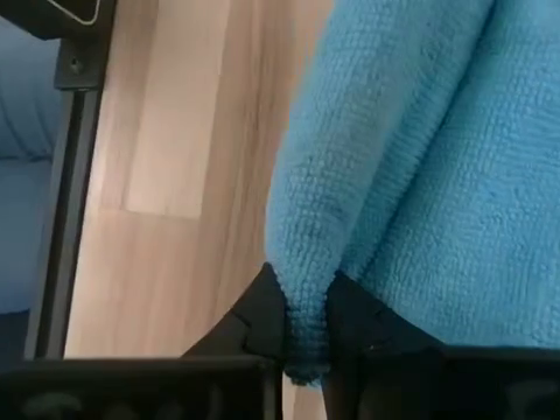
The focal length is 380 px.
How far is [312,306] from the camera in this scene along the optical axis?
0.086m

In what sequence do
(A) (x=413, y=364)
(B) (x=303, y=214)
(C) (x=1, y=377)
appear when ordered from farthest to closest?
1. (B) (x=303, y=214)
2. (A) (x=413, y=364)
3. (C) (x=1, y=377)

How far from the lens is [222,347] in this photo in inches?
2.34

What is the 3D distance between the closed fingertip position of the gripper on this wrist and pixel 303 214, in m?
0.025

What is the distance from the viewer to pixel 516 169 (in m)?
0.118

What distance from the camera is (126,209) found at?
14.9cm

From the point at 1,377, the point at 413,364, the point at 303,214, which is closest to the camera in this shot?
the point at 1,377

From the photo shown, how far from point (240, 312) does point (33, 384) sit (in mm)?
43

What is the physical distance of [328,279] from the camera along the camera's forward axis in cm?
9.0

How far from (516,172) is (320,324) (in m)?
0.079

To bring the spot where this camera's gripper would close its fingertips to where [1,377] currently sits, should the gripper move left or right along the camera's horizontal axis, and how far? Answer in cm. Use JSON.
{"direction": "left", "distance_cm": 2.8}

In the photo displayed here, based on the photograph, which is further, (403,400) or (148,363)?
(403,400)

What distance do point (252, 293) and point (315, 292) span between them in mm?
16

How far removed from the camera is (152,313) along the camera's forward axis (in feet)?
0.470

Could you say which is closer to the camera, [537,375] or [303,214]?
[537,375]

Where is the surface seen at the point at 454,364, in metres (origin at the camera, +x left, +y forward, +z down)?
(-0.019, 0.043, 0.017)

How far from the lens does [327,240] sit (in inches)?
3.63

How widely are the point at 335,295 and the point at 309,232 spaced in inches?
0.64

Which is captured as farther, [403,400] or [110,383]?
[403,400]

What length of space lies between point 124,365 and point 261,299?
0.155ft

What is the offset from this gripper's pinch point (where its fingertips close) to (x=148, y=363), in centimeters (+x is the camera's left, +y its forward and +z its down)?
(1.5, -7.6, -0.5)

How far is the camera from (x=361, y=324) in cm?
7.0

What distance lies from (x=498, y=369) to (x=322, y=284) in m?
0.053

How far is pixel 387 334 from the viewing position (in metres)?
0.066

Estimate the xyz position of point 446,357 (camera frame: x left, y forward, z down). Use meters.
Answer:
(-0.019, 0.045, 0.017)

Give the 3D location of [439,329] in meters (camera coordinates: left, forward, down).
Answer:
(-0.045, 0.110, 0.034)
